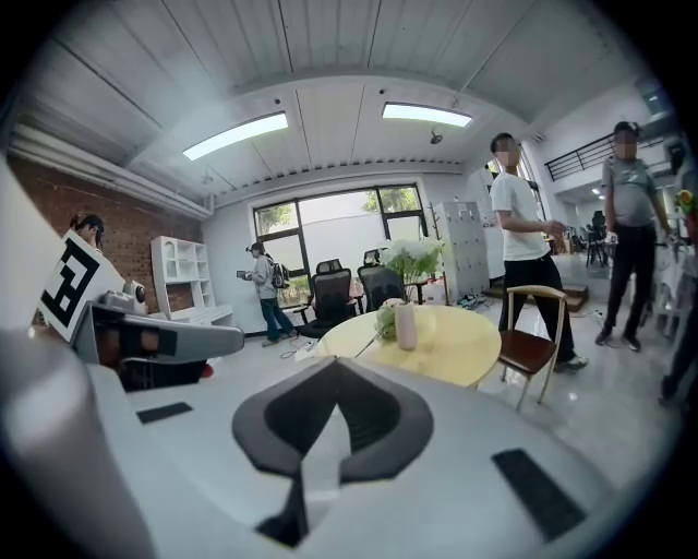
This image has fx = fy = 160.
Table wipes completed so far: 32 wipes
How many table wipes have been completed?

32 wipes

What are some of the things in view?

Round table, chairs, flowers, shelves, lockers, people

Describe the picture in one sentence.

A wide fisheye view shows a bright room with people standing around, a round yellow table with flowers on it, several chairs, and a large window at the back.

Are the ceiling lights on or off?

The ceiling lights are on.

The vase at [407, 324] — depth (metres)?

The distance between the camera and the vase at [407, 324] comes out to 0.42 m.

